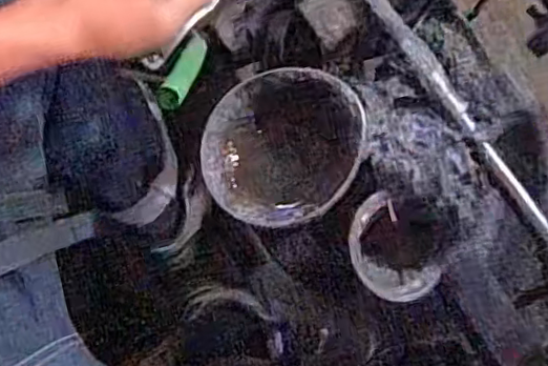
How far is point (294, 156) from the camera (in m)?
0.477
